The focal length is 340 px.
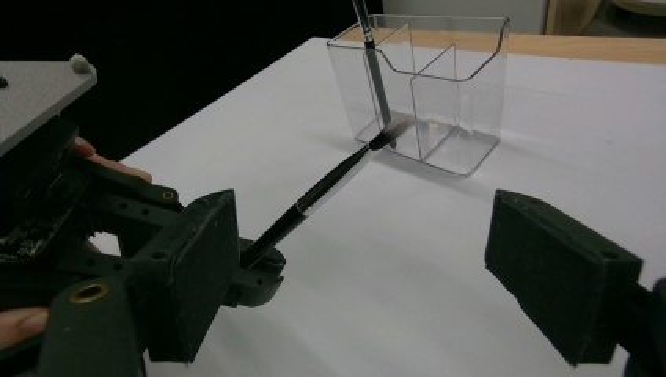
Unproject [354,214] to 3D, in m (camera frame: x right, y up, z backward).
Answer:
(0.018, -0.021, -0.277)

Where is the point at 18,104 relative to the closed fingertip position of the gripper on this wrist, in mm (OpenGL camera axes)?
(-110, 34, 3)

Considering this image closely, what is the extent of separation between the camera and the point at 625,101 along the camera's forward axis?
28.5cm

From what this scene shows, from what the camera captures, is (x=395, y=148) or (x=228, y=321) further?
(x=395, y=148)

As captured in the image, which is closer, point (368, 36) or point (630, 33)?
point (368, 36)

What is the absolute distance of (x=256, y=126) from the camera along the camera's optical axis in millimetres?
428

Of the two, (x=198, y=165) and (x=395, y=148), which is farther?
(x=198, y=165)

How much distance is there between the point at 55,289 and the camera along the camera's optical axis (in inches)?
5.05

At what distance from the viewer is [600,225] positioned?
0.699 feet

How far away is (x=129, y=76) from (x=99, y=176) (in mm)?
908

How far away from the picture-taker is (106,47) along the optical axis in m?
0.847

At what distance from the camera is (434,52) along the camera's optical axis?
281mm

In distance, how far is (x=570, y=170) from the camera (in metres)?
0.249

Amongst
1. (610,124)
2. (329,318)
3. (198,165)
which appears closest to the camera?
(329,318)

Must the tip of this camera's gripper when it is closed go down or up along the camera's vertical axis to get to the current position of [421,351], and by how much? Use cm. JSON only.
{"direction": "down", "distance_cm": 8.4}

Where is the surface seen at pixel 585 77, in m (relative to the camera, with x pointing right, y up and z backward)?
(0.240, 0.105, -0.322)

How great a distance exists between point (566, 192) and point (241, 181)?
282mm

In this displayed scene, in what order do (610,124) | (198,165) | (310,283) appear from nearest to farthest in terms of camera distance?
(310,283) < (610,124) < (198,165)

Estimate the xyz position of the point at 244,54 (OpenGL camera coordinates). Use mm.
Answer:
(-289, 440, -1118)

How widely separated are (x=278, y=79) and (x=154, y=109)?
631 millimetres

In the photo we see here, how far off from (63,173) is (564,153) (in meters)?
0.322

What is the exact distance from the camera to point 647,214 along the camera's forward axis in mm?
210

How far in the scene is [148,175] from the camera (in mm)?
175

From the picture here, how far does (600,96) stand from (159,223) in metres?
0.359

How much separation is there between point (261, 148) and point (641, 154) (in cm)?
33.6

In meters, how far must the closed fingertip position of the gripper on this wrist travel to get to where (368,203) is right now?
0.170

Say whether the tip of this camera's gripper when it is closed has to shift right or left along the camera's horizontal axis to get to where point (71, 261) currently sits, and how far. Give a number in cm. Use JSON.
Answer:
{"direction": "left", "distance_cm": 11.4}
